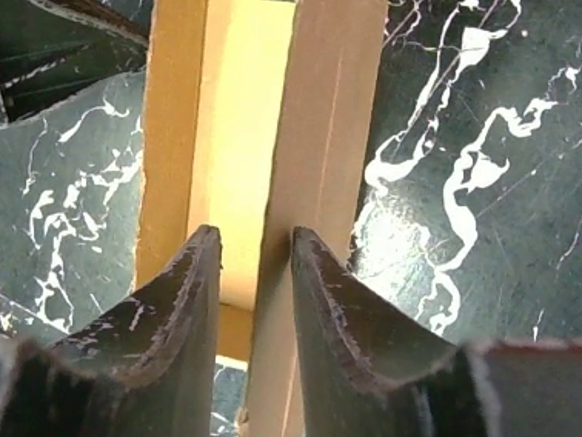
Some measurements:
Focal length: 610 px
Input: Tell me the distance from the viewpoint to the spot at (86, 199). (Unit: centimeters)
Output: 35.6 centimeters
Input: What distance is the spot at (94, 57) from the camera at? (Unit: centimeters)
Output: 26.2 centimeters
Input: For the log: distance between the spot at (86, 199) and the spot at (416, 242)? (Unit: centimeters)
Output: 19.2 centimeters
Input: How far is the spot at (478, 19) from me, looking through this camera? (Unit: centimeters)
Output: 28.1 centimeters
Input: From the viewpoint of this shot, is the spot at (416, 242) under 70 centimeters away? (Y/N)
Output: Y
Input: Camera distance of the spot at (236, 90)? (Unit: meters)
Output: 0.314 meters
